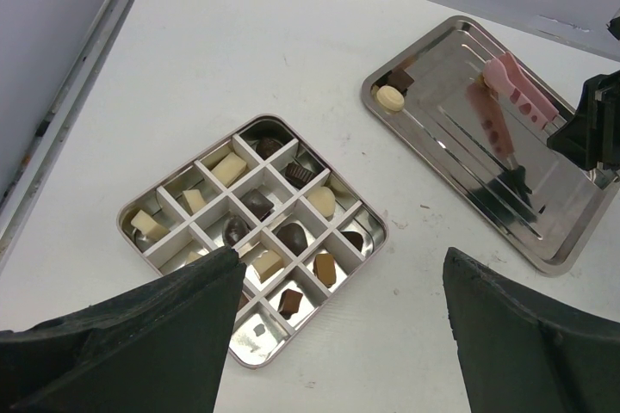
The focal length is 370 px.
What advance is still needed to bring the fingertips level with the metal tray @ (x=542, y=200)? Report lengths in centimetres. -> 24.3 cm
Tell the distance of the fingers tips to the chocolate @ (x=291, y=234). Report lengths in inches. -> 8.7 in
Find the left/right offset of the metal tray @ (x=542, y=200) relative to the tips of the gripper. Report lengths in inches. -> 10.0 in to the right
